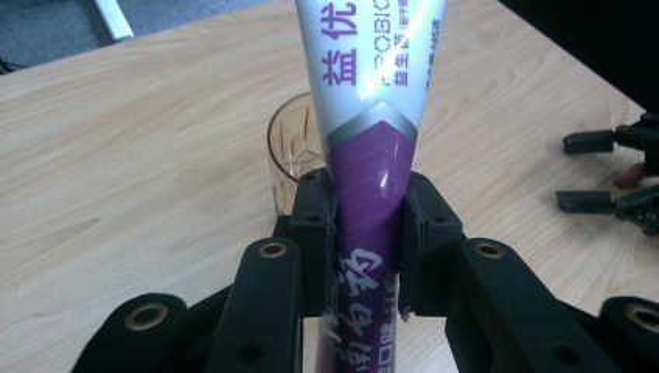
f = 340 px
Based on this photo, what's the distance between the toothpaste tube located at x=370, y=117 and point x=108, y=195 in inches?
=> 10.8
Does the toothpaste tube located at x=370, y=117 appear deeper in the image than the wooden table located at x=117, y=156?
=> no
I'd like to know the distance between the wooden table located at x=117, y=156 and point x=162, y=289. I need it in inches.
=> 5.2
